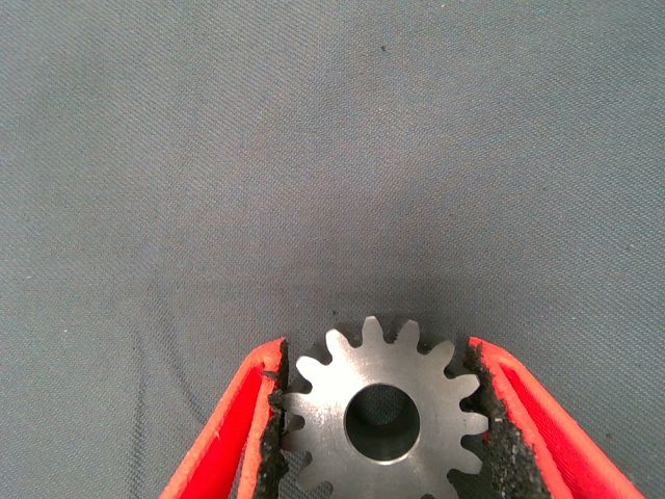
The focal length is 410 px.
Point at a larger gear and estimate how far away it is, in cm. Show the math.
Position in the image: (400, 457)
Endpoints: (285, 408), (459, 408)
Size in pixels = 459 − 285 = 174 px
Physical size ≈ 3.3 cm
Depth = focal length × physical size / size in pixels = 410 × 3.3 / 174 = 7.8 cm
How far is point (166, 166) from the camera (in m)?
0.117
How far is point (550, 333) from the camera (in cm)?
10.8
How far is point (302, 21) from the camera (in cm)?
12.0
